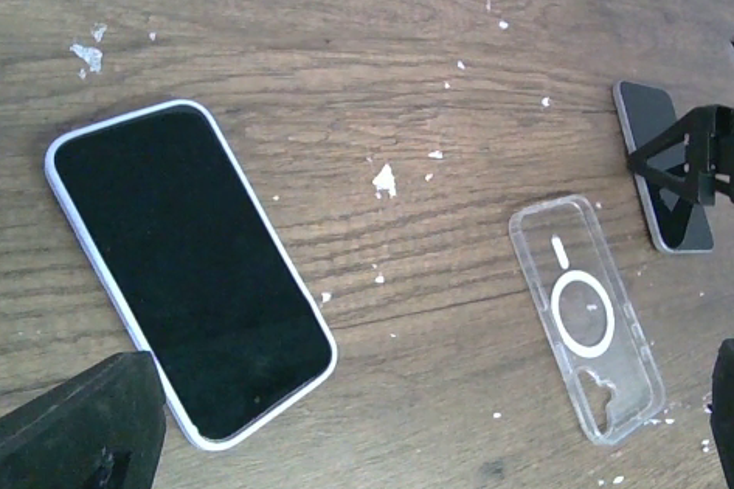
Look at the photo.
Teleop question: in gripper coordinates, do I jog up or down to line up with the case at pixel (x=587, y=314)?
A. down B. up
A
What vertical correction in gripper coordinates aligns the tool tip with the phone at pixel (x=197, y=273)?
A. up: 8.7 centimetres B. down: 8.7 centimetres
B
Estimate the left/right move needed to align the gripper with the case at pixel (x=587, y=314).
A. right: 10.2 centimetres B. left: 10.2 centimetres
A
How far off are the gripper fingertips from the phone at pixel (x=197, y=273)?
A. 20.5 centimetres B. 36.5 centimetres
A
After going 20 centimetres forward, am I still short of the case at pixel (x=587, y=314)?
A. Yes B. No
A
